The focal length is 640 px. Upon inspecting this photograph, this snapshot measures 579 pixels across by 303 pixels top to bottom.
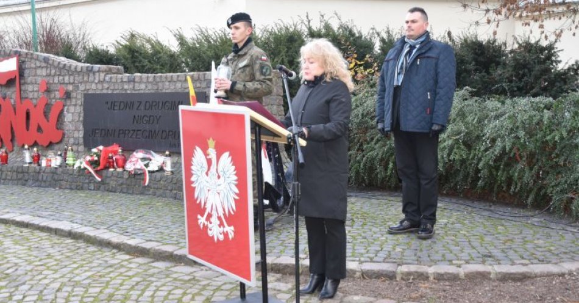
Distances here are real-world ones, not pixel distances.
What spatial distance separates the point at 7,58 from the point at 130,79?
11.4 ft

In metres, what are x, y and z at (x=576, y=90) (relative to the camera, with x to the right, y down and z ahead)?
(4.73, -1.00, 10.62)

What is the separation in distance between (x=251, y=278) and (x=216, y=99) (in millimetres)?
2223

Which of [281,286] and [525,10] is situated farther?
[525,10]

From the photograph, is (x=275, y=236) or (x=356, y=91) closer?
(x=275, y=236)

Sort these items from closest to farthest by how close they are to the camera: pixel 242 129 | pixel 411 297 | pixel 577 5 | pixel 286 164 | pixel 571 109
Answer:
pixel 242 129
pixel 411 297
pixel 571 109
pixel 286 164
pixel 577 5

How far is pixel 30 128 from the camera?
11.6m

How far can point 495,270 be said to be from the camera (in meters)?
5.16

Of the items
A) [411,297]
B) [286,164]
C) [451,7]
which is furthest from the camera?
[451,7]

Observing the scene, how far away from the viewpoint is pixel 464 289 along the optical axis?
16.3ft

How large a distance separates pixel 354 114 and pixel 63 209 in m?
4.21

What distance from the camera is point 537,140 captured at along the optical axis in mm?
7113

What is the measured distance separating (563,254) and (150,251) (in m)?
3.80

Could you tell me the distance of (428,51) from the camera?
594 centimetres

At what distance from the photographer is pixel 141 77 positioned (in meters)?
10.1

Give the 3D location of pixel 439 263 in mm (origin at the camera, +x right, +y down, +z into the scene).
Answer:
(1256, 935, 5387)

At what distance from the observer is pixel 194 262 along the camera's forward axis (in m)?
5.99

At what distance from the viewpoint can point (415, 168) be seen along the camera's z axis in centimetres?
618

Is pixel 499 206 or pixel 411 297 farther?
pixel 499 206

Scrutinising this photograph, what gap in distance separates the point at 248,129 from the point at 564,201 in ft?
14.6

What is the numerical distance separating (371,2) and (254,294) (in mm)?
13586

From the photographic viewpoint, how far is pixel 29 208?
345 inches

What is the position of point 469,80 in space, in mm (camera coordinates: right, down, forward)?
(3102, -1223, 11102)
